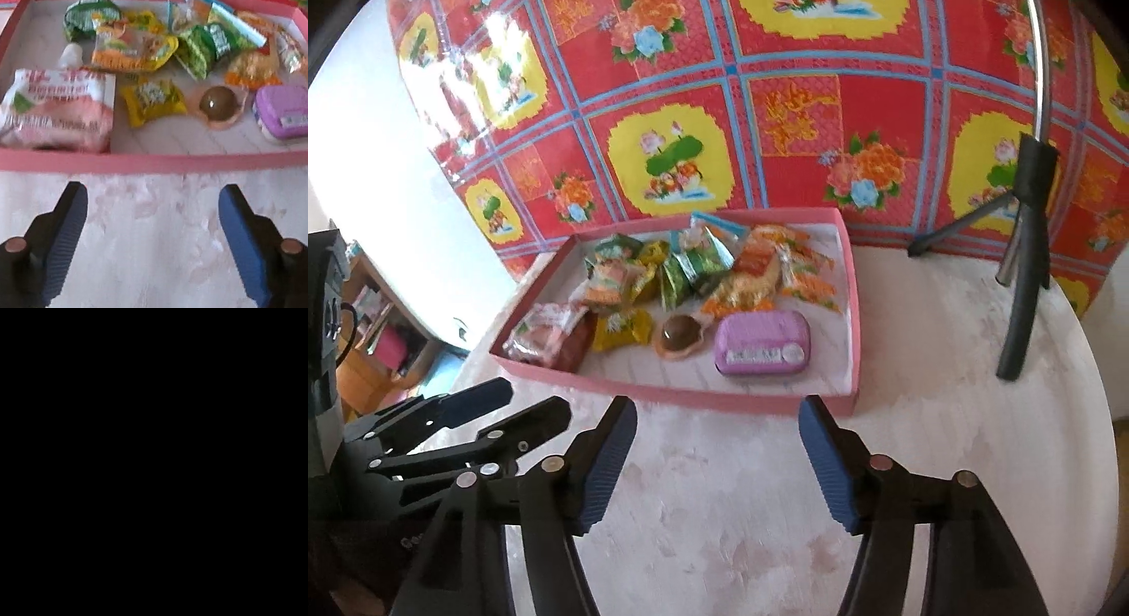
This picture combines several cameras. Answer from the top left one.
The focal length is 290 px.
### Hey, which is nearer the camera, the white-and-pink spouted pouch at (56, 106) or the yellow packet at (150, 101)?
the white-and-pink spouted pouch

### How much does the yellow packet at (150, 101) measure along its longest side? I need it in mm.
38 millimeters

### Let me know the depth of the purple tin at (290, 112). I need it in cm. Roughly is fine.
20 centimeters

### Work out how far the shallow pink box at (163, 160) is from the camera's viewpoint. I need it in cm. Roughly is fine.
16 centimeters

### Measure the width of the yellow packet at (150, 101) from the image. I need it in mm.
25 millimeters

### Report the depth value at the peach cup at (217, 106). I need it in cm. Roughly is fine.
20 centimeters

